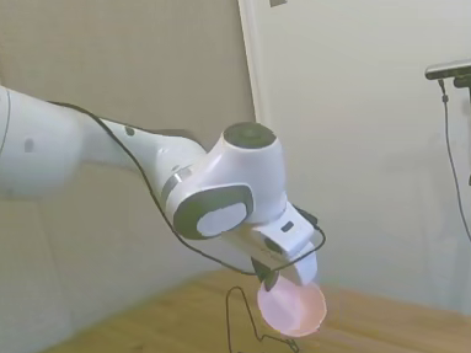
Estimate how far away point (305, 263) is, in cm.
72.5
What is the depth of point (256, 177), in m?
0.638
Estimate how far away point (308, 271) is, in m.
0.736
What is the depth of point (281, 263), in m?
0.755
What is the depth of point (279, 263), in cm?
75.7
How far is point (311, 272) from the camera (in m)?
0.746
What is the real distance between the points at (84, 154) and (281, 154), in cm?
24.6
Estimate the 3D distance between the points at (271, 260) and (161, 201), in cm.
21.0
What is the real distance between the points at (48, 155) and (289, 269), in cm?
39.1
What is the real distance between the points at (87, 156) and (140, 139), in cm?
7.4
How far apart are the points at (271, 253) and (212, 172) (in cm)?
19.7
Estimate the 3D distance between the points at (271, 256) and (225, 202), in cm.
17.6
